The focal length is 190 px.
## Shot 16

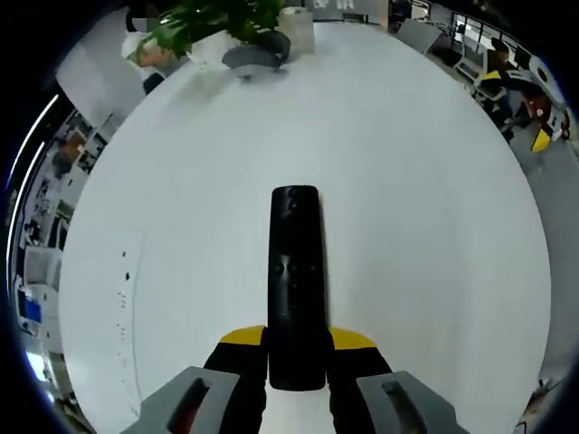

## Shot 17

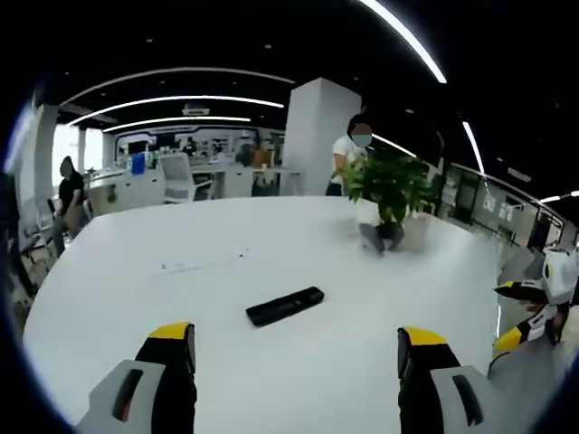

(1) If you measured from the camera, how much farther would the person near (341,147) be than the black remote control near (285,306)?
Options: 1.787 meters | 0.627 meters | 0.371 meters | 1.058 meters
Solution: 1.058 meters
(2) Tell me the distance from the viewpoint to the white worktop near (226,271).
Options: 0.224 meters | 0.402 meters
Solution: 0.402 meters
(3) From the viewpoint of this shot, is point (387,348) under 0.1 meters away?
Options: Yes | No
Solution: No
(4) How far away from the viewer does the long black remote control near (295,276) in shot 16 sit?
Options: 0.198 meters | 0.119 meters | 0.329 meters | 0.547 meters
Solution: 0.119 meters
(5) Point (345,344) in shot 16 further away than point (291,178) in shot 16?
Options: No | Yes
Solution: No
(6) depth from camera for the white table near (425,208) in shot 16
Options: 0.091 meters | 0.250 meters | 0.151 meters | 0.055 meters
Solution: 0.151 meters
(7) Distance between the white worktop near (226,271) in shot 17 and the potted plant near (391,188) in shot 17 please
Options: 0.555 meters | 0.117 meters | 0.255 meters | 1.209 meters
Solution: 0.555 meters
